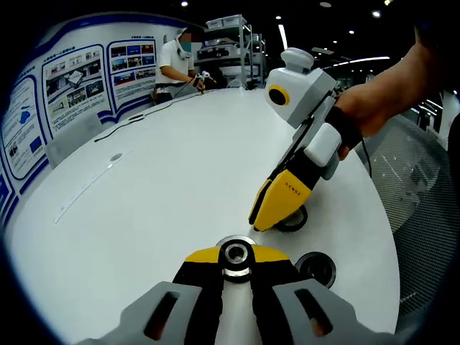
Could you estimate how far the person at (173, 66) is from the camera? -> About 104.6 cm.
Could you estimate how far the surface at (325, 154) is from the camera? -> About 9.9 cm.
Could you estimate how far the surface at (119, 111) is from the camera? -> About 160.4 cm.
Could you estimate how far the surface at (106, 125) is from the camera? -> About 149.3 cm.
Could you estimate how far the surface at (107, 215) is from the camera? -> About 17.2 cm.
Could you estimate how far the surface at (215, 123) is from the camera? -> About 44.2 cm.
